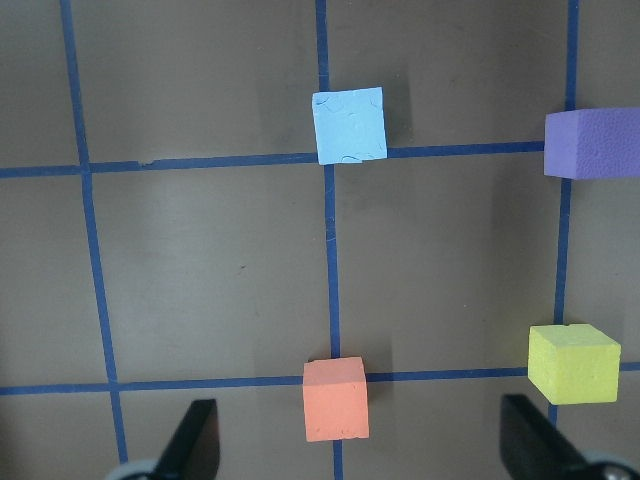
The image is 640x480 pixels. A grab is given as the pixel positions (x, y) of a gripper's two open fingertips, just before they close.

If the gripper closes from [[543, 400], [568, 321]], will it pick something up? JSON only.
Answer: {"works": true}

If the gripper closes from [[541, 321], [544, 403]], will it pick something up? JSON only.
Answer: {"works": true}

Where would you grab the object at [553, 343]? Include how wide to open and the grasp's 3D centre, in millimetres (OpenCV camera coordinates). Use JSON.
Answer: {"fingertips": [[533, 391], [591, 322]], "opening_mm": 90, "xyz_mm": [241, 118, 467]}

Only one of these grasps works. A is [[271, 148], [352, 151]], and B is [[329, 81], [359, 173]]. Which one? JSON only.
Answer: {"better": "B", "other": "finger_hits_object"}

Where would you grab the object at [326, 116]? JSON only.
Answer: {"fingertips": [[304, 133], [392, 124]]}

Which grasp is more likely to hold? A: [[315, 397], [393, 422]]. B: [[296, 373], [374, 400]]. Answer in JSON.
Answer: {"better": "B", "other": "finger_hits_object"}

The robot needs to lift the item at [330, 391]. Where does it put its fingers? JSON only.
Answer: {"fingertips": [[295, 398], [375, 394]]}

